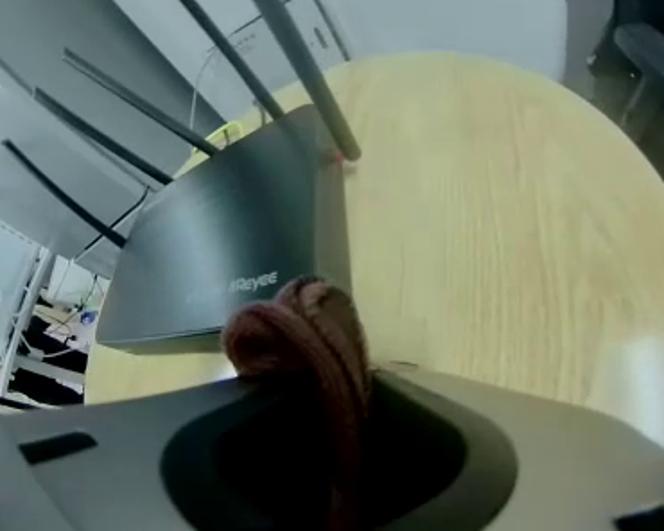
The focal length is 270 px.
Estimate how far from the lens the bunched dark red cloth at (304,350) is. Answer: 9.3 cm
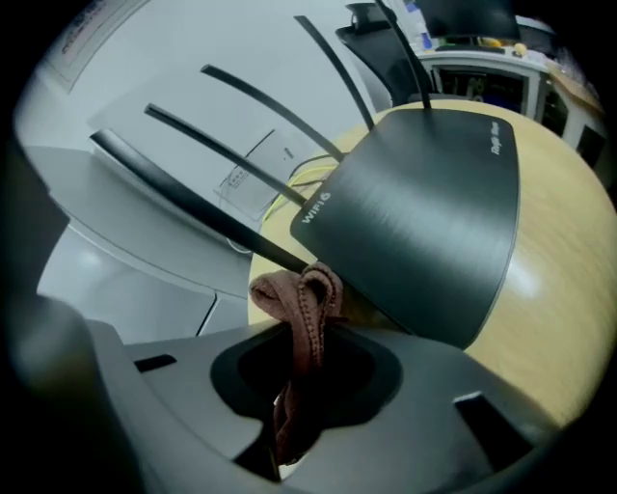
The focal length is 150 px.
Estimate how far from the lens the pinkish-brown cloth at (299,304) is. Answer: 8.9 cm
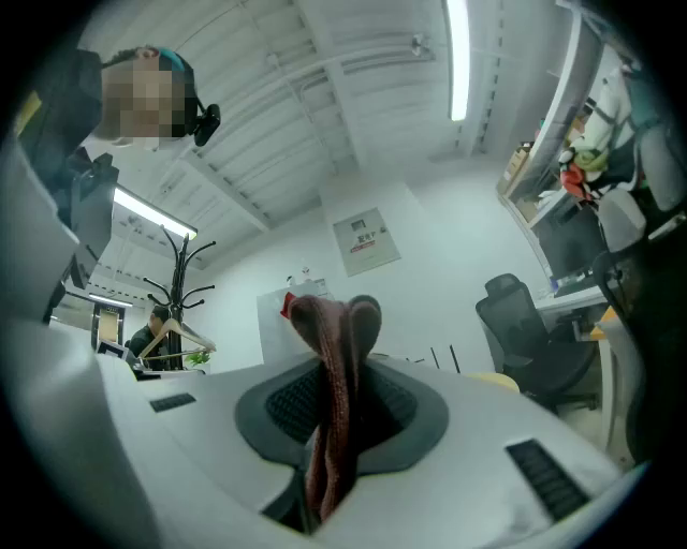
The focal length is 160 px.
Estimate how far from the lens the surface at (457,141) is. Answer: 159.1 cm
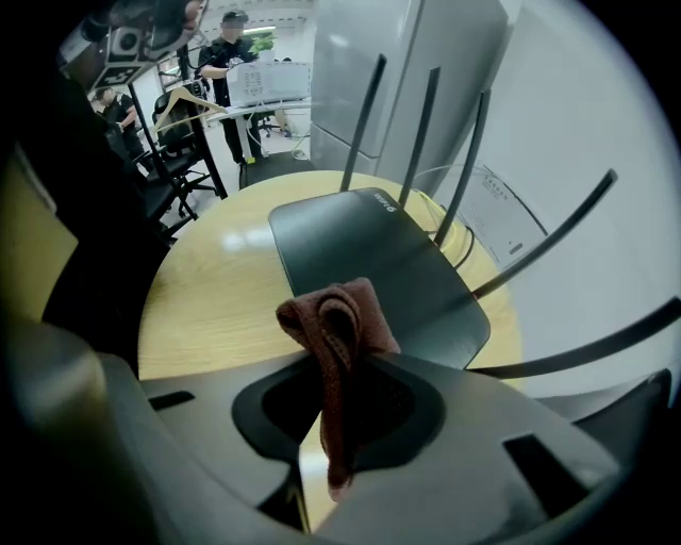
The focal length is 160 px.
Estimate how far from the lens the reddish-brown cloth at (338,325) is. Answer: 9.4 cm
